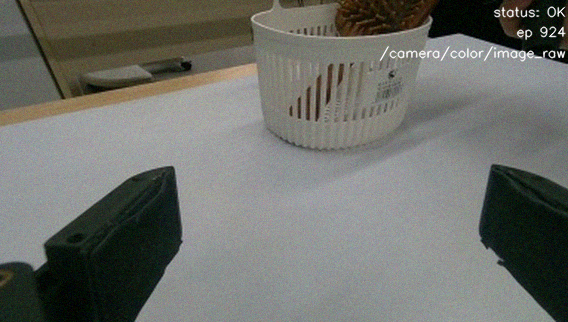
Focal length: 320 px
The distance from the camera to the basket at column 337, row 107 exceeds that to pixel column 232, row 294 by 8.1 centimetres.
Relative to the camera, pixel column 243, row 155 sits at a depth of 28.6 centimetres.
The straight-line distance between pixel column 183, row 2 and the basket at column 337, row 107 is 127.2 centimetres.
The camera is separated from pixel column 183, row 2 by 129.3 centimetres.
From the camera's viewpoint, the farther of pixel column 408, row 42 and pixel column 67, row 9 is pixel column 67, row 9.
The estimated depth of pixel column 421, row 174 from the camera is 25.9 centimetres.
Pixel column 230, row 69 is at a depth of 49.6 centimetres.
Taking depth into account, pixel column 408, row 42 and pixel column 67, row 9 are 128.3 centimetres apart.
